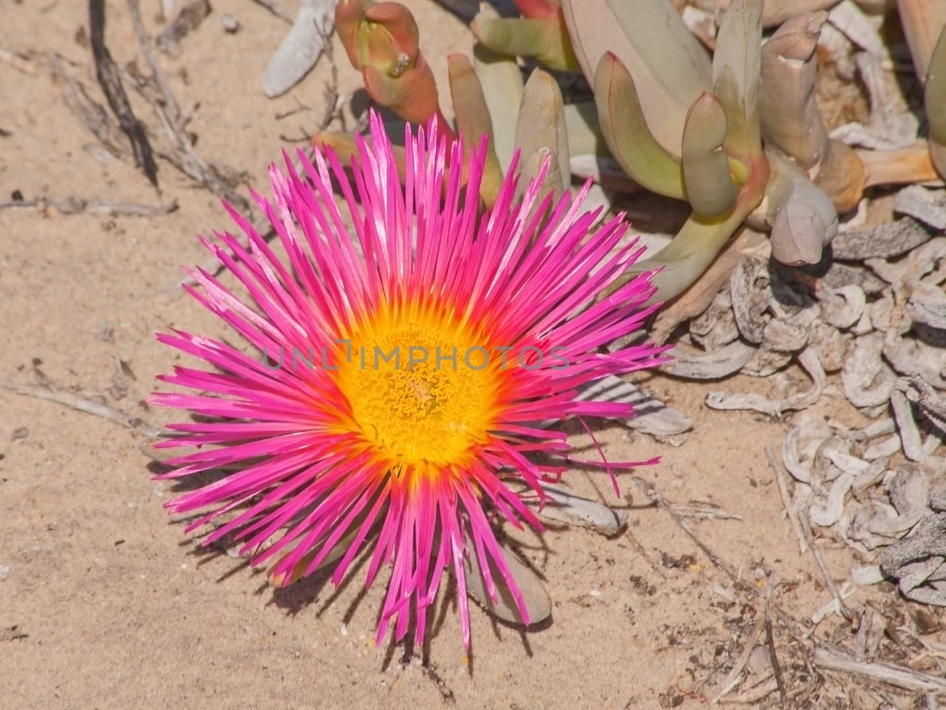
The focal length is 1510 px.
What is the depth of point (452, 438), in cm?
29.0
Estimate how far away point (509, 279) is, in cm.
29.0
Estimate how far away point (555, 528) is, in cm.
29.8
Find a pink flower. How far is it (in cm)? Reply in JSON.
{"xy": [397, 365], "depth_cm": 29.8}
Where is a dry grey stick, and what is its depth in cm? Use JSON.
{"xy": [28, 205], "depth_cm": 32.9}
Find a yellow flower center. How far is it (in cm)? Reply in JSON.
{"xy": [419, 388], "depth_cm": 29.1}
